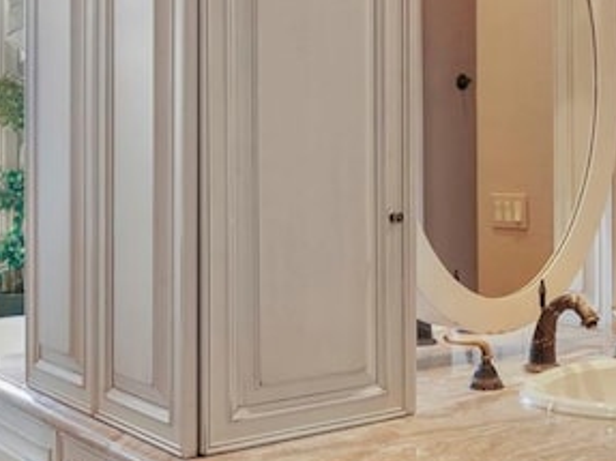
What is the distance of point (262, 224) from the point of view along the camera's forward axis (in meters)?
1.63

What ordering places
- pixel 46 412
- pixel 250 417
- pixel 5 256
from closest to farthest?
pixel 250 417 → pixel 46 412 → pixel 5 256

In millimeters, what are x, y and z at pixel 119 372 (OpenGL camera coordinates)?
(-310, -234, -1791)

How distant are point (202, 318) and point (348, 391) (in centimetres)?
29

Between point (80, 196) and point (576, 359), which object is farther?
point (576, 359)

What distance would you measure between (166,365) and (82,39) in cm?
63

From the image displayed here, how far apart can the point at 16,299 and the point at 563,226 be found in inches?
115

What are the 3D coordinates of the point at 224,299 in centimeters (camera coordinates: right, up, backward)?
(-12, -10, -160)

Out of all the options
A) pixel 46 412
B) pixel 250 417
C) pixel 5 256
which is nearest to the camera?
pixel 250 417

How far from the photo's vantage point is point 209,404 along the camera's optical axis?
1.59 m

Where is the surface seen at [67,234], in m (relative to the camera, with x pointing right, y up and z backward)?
(-0.43, -0.01, -1.96)

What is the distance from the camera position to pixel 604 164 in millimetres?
2449

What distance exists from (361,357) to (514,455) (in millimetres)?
305

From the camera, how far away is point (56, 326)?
2.00 metres

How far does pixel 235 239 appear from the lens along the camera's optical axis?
1.60m

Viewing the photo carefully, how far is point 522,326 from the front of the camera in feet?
7.50

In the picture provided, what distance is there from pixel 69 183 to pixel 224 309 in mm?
506

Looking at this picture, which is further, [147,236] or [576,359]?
[576,359]

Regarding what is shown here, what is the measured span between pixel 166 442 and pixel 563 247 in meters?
1.14

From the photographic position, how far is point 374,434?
1698 mm

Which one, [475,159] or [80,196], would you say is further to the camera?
[475,159]

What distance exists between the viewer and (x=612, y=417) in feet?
5.78

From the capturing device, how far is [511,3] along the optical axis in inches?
91.9
